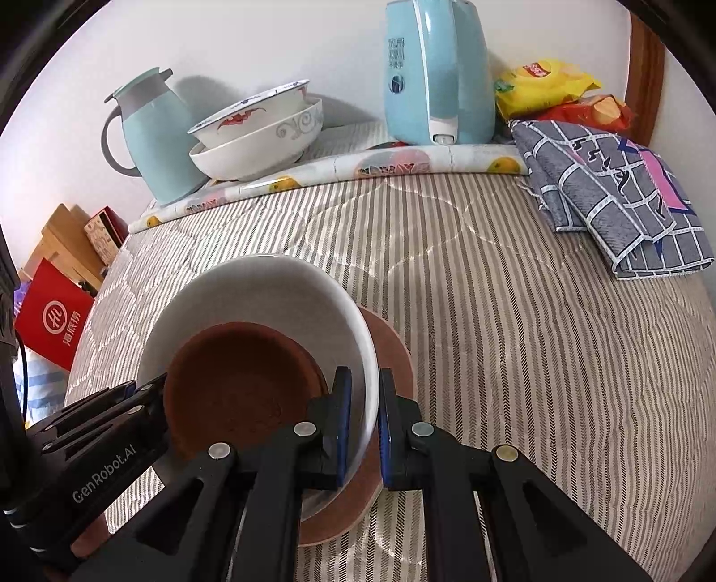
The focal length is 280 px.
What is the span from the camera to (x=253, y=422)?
11.3cm

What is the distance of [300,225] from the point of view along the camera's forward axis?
0.262 meters

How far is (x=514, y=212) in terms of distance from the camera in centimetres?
22.4

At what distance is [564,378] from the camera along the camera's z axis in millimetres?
146

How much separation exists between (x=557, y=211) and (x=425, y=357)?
0.182 meters

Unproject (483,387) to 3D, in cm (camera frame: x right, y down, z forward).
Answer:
(7.5, 5.2, 15.6)

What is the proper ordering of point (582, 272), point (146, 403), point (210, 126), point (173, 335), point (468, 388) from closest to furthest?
point (146, 403), point (173, 335), point (468, 388), point (582, 272), point (210, 126)

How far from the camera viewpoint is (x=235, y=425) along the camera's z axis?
0.108 meters

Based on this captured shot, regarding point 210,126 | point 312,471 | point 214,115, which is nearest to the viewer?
point 312,471

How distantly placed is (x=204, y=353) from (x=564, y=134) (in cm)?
36.1

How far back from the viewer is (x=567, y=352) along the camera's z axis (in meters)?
0.154

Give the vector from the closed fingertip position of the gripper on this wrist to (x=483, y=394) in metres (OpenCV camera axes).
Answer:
(0.073, 0.019, 0.025)

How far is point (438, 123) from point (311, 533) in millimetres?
356

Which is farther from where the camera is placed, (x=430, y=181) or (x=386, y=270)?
(x=430, y=181)

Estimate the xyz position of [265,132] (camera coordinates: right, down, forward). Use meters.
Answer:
(-0.105, -0.184, 0.239)

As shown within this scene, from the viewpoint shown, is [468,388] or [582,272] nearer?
[468,388]

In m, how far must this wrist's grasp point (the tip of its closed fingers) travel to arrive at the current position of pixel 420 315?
0.077

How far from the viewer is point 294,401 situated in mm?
116

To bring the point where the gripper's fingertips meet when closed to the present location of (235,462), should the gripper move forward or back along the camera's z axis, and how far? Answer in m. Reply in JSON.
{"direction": "back", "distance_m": 0.066}

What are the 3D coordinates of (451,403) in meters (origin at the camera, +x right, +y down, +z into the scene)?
(0.054, 0.060, 0.155)

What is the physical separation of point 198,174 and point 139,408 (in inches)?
16.31

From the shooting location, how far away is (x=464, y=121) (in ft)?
0.798

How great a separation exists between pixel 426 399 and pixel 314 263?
0.142m

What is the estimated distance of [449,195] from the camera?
248 millimetres

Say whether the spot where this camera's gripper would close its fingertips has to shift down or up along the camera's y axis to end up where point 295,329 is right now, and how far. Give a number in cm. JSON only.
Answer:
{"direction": "up", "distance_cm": 2.4}

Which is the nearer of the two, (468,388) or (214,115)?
(468,388)

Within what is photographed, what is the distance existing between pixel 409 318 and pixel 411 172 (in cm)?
16.8
